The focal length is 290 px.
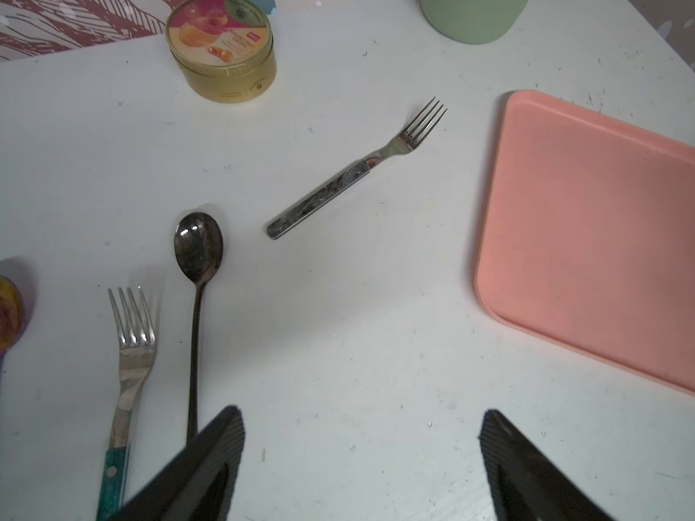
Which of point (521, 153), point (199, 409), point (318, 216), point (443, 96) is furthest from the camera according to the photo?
point (443, 96)

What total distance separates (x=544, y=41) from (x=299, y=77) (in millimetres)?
340

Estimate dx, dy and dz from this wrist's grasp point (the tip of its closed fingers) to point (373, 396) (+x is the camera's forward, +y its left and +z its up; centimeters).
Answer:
(13.3, -1.5, -5.0)

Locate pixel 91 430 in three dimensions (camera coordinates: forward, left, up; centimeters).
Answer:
(21.8, 18.0, -11.2)

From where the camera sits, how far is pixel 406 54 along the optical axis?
0.35 m

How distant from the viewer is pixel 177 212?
27.3 cm

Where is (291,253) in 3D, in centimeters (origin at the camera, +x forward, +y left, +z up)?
(26.3, 4.9, 0.6)

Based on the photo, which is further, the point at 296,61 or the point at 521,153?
the point at 296,61

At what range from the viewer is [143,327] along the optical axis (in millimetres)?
241

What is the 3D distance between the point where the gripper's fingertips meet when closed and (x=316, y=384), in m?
0.14

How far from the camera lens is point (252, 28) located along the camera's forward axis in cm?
29.6

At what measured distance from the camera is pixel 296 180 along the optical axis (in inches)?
11.41

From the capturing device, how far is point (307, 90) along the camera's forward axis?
327 mm

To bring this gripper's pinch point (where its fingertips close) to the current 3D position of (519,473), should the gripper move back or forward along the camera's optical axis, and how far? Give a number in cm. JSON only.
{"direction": "back", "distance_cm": 2.5}

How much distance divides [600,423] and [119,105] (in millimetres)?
522

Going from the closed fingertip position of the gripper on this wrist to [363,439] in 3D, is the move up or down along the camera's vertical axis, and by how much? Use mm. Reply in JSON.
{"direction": "down", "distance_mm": 76}

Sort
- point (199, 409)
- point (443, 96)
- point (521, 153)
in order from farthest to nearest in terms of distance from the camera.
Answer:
1. point (443, 96)
2. point (521, 153)
3. point (199, 409)

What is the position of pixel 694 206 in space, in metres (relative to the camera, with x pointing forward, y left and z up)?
(0.309, -0.396, 0.058)

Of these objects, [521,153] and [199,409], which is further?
[521,153]

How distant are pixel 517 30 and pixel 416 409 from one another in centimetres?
47.1

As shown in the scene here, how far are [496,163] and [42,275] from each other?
0.42m

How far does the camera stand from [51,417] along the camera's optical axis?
22.0 centimetres

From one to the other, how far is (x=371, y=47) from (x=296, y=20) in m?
0.10

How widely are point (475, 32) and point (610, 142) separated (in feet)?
0.68

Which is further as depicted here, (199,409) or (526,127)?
(526,127)

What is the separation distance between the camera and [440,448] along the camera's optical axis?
0.724ft

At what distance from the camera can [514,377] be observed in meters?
0.24
